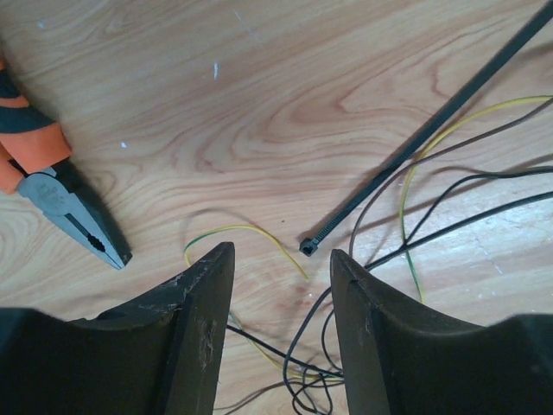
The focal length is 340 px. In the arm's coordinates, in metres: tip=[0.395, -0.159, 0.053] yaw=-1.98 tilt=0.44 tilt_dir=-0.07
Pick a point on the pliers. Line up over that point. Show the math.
Pliers: pixel (37, 170)
Where the gripper would land: (292, 216)
Offset right in the image ≈ -0.124 m
Offset up in the image ≈ 0.026 m
Image right, in the arm's axes = (cos(yaw), sin(yaw)) = (cos(-1.98), sin(-1.98)) = (-0.398, -0.917)
Image up, in the arm's axes = (-sin(yaw), cos(yaw)) = (0.917, -0.398)
Move = offset right × image right + offset up × image up = -0.124 × (-0.398, -0.917) + 0.026 × (0.917, -0.398) = (0.073, 0.103) m
Goal = tip + move = (0.395, -0.159) + (0.073, 0.103) = (0.468, -0.056) m
Length of the move = √(0.073² + 0.103²) = 0.126 m
Lined up to begin with (within 0.02 m)? 0.126 ≥ 0.02, so no
